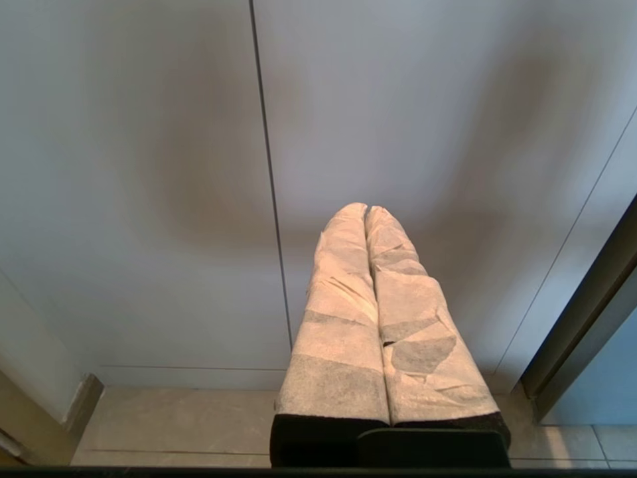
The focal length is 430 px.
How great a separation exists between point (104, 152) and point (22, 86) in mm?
111

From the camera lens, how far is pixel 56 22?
46.7 cm

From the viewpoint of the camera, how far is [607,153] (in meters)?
0.580

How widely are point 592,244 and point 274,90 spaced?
0.562 meters

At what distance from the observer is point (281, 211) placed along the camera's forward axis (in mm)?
663

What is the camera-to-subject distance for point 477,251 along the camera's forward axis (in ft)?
2.356

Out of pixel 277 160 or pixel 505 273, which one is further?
pixel 505 273

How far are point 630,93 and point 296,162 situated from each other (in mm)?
419

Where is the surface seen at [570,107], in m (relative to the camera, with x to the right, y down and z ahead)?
(0.308, -0.162, 0.532)

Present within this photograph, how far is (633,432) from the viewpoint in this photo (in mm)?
995

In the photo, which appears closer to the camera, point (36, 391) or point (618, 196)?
point (618, 196)

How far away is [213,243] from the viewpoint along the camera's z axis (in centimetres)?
71.4

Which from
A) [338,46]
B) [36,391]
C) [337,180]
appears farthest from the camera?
[36,391]

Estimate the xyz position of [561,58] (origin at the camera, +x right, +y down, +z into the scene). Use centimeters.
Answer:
(27.2, -20.4, 48.9)

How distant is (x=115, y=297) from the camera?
2.662 feet

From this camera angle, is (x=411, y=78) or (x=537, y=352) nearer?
(x=411, y=78)

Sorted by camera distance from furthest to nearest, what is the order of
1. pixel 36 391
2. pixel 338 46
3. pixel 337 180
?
1. pixel 36 391
2. pixel 337 180
3. pixel 338 46

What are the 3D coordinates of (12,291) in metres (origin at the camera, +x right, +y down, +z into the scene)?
(-0.547, 0.093, 0.778)

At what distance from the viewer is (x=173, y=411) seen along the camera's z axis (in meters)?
1.044

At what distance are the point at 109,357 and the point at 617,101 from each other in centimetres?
103.7

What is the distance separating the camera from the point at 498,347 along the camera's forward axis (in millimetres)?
932

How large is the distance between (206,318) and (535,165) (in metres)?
0.641

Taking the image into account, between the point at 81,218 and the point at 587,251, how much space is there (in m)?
0.810
